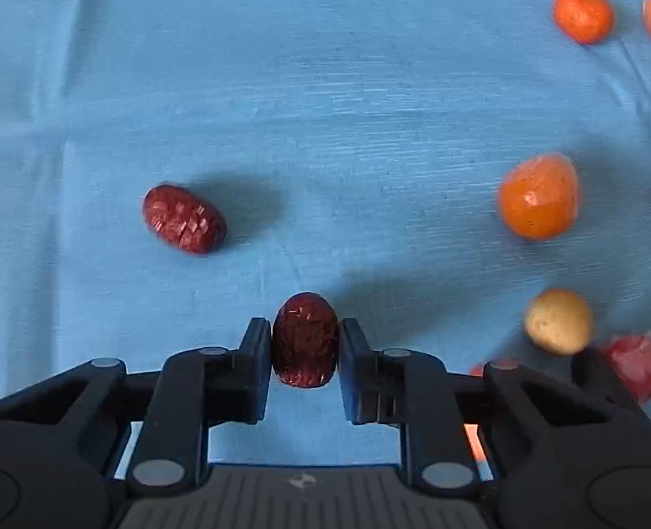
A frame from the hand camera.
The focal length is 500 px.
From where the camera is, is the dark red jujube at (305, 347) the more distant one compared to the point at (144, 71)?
nope
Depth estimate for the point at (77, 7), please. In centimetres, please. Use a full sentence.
Looking through the camera, the point at (77, 7) is about 20.6 centimetres away.
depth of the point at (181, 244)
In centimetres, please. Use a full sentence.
From the viewpoint of this photo, the point at (181, 244) is 17.7 centimetres away.
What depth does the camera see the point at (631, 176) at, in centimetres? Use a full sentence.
In this image, the depth of the point at (631, 176) is roughly 22.3 centimetres.
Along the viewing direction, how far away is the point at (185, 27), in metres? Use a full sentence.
From the lens, the point at (185, 27) is about 0.211 metres away.
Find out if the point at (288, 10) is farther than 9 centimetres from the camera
yep
